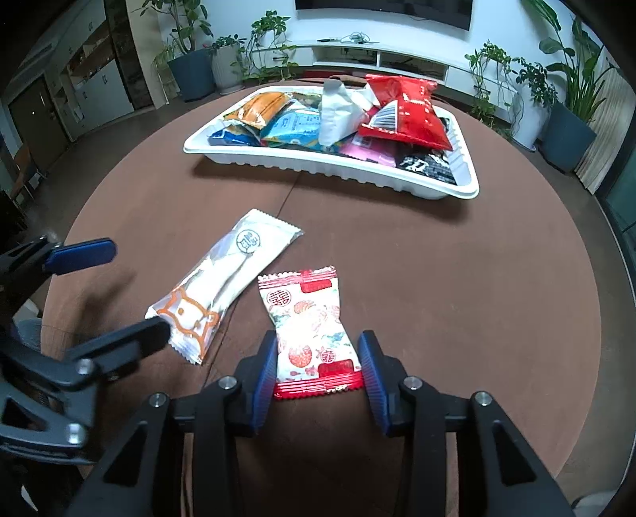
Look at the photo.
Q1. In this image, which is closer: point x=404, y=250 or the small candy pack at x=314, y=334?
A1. The small candy pack at x=314, y=334 is closer.

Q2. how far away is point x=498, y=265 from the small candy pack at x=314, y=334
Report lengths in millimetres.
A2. Best guess: 140 mm.

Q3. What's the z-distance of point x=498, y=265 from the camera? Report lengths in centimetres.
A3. It's roughly 14.3 cm from the lens.

